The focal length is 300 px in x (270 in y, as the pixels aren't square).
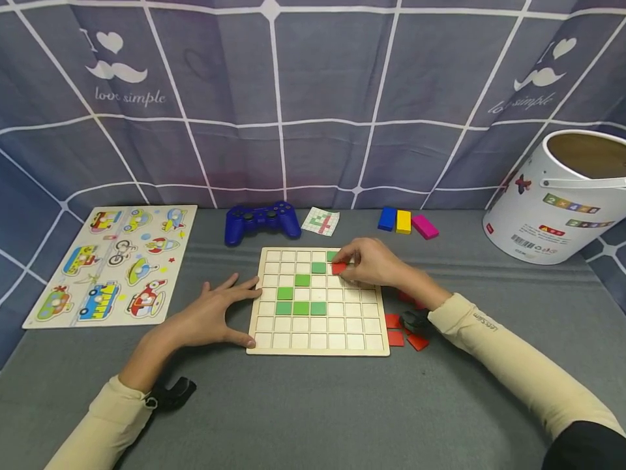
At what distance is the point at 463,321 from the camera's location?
0.395 meters

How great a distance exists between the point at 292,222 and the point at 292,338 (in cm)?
24.8

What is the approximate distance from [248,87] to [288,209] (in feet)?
0.837

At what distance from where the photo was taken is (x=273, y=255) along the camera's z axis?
23.05 inches

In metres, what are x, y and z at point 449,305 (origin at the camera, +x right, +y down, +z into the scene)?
(0.188, 0.108, 0.413)

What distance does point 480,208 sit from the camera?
688 mm

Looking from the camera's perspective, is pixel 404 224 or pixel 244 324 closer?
pixel 244 324

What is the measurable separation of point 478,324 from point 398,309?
0.144m

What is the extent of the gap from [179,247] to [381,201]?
0.435m

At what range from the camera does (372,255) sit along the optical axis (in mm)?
479

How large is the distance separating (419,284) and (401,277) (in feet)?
0.087

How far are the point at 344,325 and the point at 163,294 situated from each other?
12.53 inches

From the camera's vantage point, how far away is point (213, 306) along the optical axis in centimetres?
43.5

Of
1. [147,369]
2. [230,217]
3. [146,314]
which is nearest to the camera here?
[147,369]

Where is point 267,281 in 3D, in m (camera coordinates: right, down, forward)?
(-0.082, 0.094, 0.547)

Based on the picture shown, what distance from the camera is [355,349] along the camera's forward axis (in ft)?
1.550

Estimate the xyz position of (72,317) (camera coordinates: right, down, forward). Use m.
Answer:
(-0.396, 0.152, 0.497)

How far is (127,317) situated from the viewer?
498mm

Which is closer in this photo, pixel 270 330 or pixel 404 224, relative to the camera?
pixel 270 330

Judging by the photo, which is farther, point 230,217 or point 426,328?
point 230,217

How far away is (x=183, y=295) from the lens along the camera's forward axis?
1.729ft

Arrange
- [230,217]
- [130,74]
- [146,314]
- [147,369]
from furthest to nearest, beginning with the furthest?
[230,217] > [146,314] > [130,74] > [147,369]

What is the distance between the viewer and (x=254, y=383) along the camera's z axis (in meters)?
0.442
